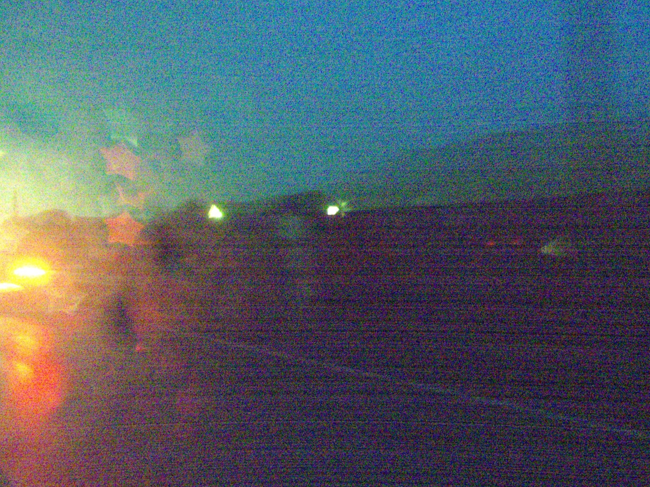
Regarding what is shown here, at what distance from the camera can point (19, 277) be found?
31.7 ft

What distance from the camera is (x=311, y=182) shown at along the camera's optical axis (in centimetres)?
887

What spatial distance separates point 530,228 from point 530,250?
306 millimetres

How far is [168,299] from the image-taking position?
39.4ft

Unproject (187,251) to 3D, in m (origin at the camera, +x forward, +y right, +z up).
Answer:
(12.05, -3.79, -0.23)

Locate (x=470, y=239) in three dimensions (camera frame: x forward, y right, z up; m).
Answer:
(6.71, 2.23, 0.06)

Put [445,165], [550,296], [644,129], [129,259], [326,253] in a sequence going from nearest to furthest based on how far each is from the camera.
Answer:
[644,129] → [550,296] → [445,165] → [326,253] → [129,259]

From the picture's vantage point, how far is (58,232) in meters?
17.8

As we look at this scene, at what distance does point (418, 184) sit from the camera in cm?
725

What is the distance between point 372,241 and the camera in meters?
7.93

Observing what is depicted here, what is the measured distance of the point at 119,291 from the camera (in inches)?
571

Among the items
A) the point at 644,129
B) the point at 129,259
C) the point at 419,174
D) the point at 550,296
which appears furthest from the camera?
the point at 129,259

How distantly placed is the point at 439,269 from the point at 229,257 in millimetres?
5609

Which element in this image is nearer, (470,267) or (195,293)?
(470,267)

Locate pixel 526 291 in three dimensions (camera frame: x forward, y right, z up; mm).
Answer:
(6143, 2834, -663)

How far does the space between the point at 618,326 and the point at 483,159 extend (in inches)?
115

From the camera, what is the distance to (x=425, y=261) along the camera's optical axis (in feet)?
23.5

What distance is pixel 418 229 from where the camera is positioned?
7.28 meters

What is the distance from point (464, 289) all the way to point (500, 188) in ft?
5.14

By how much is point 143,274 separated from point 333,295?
8.87 meters

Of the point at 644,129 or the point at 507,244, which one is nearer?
the point at 644,129

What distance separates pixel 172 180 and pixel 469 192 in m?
4.93

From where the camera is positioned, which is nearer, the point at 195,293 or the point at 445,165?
the point at 445,165
